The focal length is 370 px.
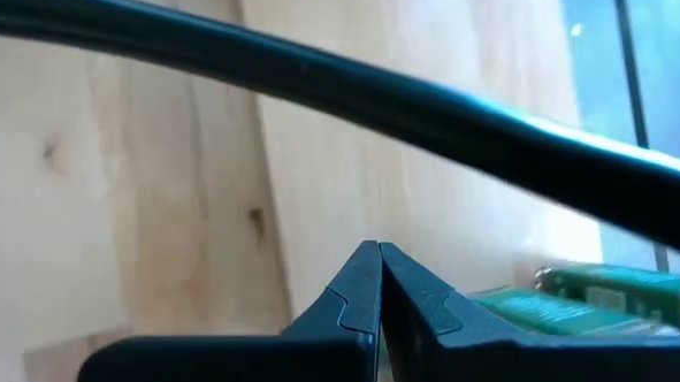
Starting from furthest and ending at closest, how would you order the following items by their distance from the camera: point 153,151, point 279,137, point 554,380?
1. point 153,151
2. point 279,137
3. point 554,380

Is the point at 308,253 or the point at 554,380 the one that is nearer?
the point at 554,380

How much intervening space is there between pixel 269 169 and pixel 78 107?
3.95 inches

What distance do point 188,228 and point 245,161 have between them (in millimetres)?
46

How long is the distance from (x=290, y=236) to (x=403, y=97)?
122mm

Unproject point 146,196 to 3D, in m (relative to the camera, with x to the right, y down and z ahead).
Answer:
(-0.097, 0.003, 0.188)

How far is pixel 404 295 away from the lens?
74 millimetres

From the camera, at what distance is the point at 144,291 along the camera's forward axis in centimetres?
18.6

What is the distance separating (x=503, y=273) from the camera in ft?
0.672

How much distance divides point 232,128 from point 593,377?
19.4 centimetres

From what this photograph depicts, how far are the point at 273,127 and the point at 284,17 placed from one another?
0.167 feet

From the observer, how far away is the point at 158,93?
19.1 cm

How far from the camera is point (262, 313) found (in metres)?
0.205

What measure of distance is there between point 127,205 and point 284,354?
0.593ft

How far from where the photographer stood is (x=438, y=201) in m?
0.193

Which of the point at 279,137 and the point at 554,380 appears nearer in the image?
the point at 554,380

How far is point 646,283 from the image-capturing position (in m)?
0.152

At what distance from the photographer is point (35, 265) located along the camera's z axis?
6.73 inches

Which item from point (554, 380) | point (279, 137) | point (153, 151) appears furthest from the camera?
point (153, 151)

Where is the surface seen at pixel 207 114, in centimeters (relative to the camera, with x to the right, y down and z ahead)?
(-7.0, -4.1, 19.9)

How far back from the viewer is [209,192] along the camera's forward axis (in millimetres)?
198

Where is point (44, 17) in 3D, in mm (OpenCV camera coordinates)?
(-44, -26, 56)

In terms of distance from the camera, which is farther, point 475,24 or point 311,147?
point 475,24
